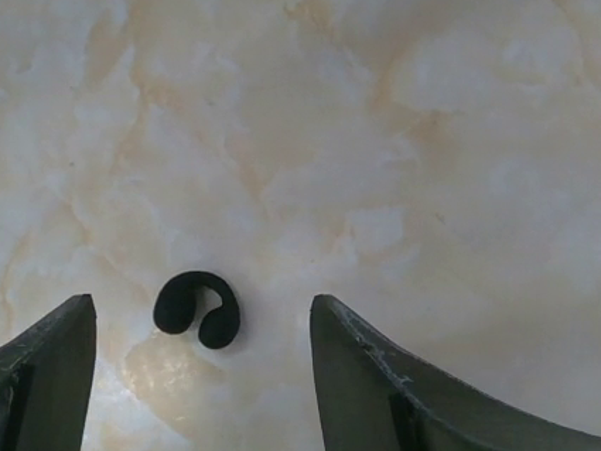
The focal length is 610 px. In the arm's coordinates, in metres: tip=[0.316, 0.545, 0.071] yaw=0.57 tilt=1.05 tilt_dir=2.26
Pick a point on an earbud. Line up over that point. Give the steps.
Earbud: pixel (176, 307)
Where the gripper would land: (231, 312)
Gap right in the picture ≈ -0.017 m
Gap up in the picture ≈ 0.001 m
Picture right, in the arm's axes = (cos(yaw), sin(yaw)) = (cos(0.57), sin(0.57)) = (0.842, 0.540)
Picture up, in the arm's axes = (-sin(yaw), cos(yaw)) = (-0.540, 0.842)
Move = gap right × picture right + gap up × picture up = -0.017 × (0.842, 0.540) + 0.001 × (-0.540, 0.842) = (-0.015, -0.008) m
New position = tip + move = (0.316, 0.545) + (-0.015, -0.008) = (0.301, 0.537) m
Distance to move = √((-0.015)² + (-0.008)²) = 0.017 m
Already lined up (within 0.02 m)? 0.017 < 0.02, so yes
